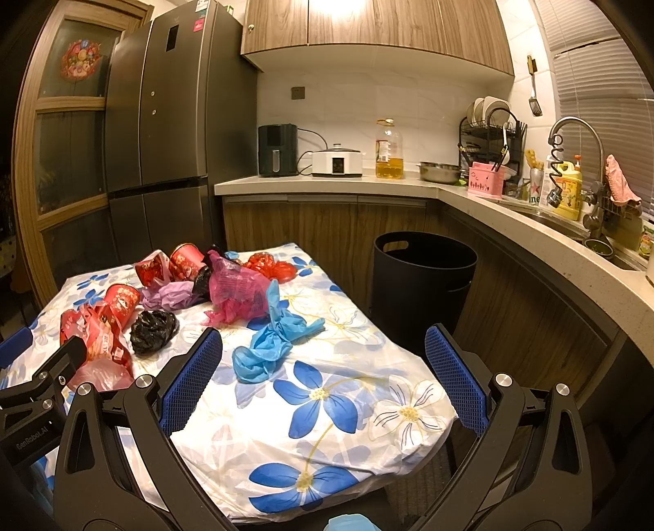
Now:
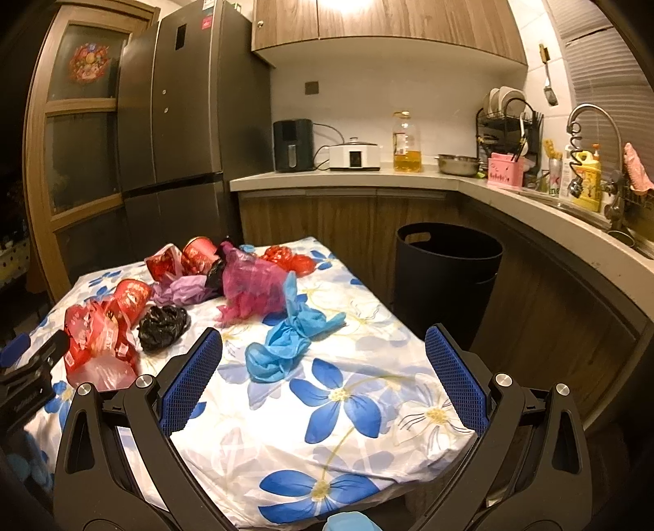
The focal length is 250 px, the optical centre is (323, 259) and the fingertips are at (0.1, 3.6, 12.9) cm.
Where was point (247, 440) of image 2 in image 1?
[235, 436]
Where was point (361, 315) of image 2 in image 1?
[339, 320]
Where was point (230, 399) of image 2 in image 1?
[219, 398]
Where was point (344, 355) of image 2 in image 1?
[323, 358]
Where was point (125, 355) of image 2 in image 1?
[121, 358]
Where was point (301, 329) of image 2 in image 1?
[283, 333]
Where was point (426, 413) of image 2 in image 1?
[399, 411]
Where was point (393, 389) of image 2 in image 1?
[368, 389]
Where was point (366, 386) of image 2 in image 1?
[344, 386]
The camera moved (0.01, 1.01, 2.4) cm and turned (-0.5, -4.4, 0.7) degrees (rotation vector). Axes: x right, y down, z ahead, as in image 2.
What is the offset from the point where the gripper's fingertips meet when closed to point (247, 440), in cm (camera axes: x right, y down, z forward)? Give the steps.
In image 1: (235, 436)
Lens distortion: too large to triangulate
Estimated depth ≈ 18.3 cm
Right of the camera ≈ -7.3 cm
Down from the camera ≈ 17.2 cm
From the fingertips = (right, down, depth) - fingertips = (-7.3, 17.2, 18.3) - (0.1, 3.6, 12.9) = (-7.4, 13.6, 5.4) cm
Between the fingers? no
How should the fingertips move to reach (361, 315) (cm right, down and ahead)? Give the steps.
In image 1: (339, 320)
Lens distortion: small
With the camera's turn undone = (339, 320) rotated by (0.5, 4.4, -0.7) degrees = (359, 318)
Shift in y = 318 - 315 = 3 px, too small to triangulate
Estimated depth ≈ 36.5 cm
Right of the camera = (x - centre x) * depth / focal length = (361 - 323) * 36.5 / 250 = 5.5 cm
Down from the camera = (y - centre y) * depth / focal length = (315 - 259) * 36.5 / 250 = 8.2 cm
From the fingertips = (right, down, depth) - fingertips = (5.5, 8.2, 36.5) - (0.1, 3.6, 12.9) = (5.4, 4.6, 23.6) cm
Between the fingers? no
